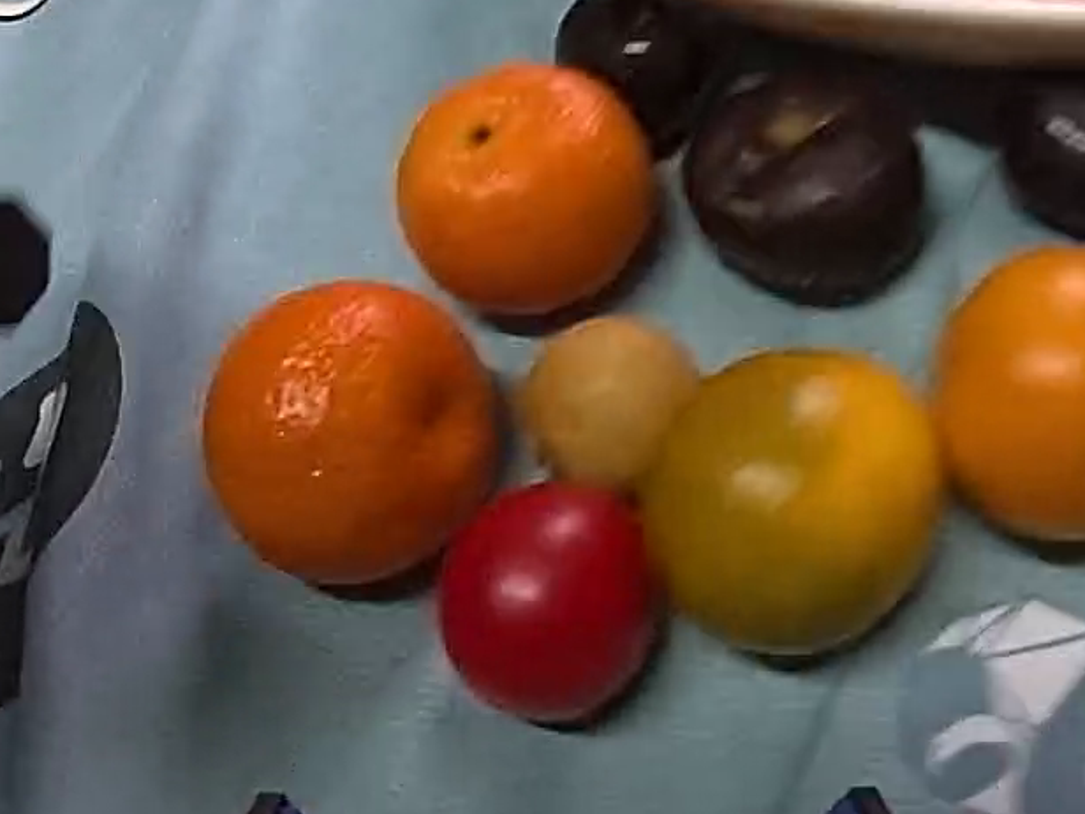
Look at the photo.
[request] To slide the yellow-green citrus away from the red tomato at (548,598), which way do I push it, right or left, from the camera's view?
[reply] right
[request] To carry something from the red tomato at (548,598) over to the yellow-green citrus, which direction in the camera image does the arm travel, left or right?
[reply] right
